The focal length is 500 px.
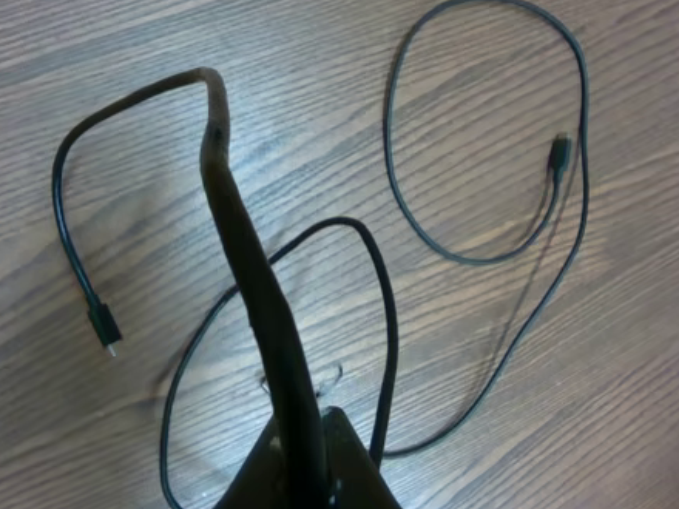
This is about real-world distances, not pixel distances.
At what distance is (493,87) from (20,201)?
333mm

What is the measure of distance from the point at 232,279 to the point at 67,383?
0.121 metres

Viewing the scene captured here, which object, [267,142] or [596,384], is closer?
[267,142]

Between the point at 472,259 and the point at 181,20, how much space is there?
0.263 meters

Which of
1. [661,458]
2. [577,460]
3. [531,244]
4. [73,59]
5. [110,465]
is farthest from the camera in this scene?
[661,458]

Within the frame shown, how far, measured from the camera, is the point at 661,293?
44.2cm

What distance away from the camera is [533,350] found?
40.7cm

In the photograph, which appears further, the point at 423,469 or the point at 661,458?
the point at 661,458

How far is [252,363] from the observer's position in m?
0.340

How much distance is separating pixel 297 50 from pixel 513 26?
170 millimetres

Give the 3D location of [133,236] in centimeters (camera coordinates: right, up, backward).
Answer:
(-13.1, 1.1, -31.2)

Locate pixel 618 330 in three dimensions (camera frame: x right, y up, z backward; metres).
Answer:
(0.235, -0.065, -0.432)

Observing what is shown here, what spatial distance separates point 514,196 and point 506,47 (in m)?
0.113

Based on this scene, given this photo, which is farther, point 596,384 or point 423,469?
point 596,384

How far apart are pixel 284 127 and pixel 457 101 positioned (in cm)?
13.2

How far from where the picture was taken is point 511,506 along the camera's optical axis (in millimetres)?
412

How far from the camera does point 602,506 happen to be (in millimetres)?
441

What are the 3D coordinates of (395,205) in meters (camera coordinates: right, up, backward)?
(0.040, 0.035, -0.363)

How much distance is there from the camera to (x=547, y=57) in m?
0.393

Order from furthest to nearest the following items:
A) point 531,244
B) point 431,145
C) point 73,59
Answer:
point 531,244
point 431,145
point 73,59

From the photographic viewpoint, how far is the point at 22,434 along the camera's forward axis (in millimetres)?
300

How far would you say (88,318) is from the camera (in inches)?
12.08

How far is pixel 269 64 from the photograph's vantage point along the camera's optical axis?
1.083ft
